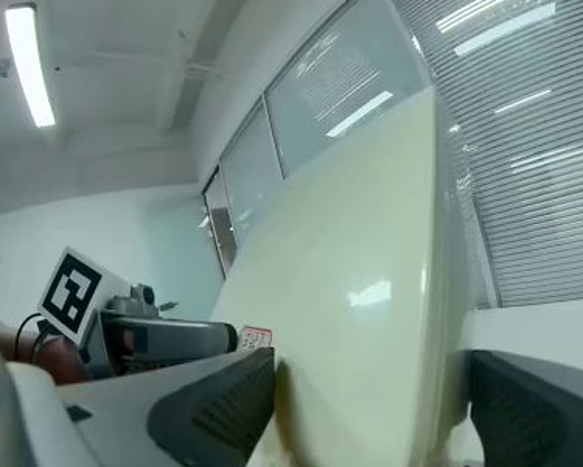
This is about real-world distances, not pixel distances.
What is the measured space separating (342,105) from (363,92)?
132mm

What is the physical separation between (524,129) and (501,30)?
15.12 inches

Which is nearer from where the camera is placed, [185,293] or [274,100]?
[274,100]

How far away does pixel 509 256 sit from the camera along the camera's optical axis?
569mm

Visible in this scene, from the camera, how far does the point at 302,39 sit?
1.21 meters

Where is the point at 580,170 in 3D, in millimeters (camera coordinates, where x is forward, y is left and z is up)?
(332, -816, 195)

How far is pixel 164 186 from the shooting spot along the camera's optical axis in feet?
9.98

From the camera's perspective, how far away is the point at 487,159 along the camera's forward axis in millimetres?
584

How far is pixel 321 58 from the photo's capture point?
1.13 metres

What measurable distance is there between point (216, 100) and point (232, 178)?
913mm

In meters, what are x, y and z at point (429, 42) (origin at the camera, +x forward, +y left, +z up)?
(0.654, -0.480, 0.766)

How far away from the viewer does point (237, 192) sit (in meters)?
2.20

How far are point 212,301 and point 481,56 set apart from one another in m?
3.35

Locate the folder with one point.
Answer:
(355, 310)

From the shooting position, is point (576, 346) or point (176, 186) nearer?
point (576, 346)

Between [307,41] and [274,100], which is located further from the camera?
[274,100]

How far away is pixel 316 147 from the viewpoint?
1261 millimetres

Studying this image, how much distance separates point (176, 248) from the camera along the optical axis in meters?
3.01
